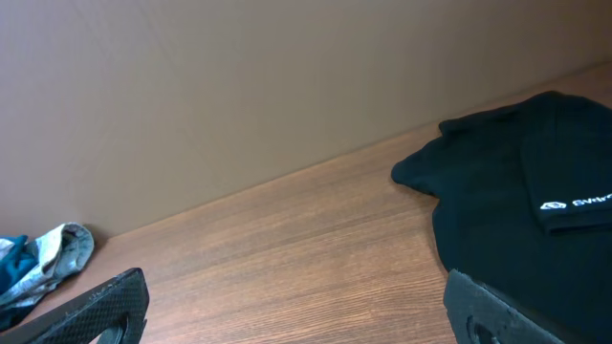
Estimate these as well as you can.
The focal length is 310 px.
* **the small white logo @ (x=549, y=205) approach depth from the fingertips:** 7.8 inches
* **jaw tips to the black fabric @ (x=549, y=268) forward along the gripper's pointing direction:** 5.2 inches
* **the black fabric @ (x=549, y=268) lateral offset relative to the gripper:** right by 8.2 inches
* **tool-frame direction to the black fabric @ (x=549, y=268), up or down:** down
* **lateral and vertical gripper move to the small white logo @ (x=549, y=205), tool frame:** right by 9.7 inches, down by 3.5 inches
